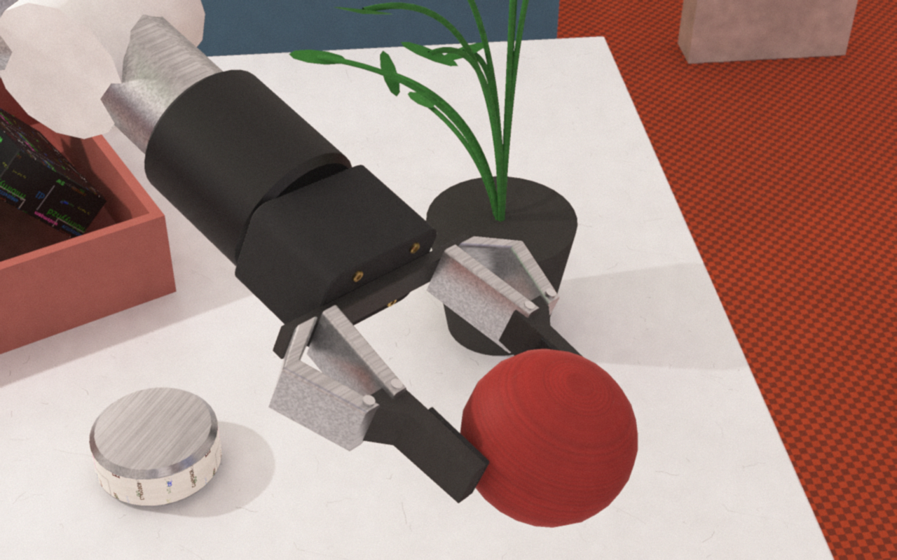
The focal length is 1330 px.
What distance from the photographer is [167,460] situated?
86.7 centimetres

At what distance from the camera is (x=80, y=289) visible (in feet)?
3.290

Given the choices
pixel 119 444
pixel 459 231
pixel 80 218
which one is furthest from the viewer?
pixel 80 218

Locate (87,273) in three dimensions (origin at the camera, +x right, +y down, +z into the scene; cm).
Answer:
(-27.0, -0.5, 99.9)

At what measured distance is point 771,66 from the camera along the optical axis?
106.68 inches

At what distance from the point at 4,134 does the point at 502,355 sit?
0.420 meters

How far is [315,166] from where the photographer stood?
1.760 feet

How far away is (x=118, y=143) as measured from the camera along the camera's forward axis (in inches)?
47.96

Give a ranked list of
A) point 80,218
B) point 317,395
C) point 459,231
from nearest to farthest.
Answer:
1. point 317,395
2. point 459,231
3. point 80,218

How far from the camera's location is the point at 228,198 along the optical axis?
53.3 centimetres

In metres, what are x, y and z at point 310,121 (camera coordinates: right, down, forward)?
(-0.129, -0.149, 1.252)

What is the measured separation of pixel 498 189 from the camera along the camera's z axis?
3.108 feet

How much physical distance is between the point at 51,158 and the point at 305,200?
1.981 ft

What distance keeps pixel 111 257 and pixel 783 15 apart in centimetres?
197.0

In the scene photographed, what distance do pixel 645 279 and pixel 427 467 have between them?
61.1cm

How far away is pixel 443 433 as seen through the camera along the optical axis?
483mm

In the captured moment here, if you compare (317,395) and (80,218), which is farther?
(80,218)

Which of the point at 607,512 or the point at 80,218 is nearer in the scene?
the point at 607,512

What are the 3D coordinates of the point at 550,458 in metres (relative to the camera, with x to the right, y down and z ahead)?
(0.036, 0.063, 0.473)

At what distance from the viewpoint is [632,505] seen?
34.96 inches

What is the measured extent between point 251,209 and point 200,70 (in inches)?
3.01

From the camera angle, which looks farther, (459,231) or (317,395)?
(459,231)

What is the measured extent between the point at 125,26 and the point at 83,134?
0.054 metres
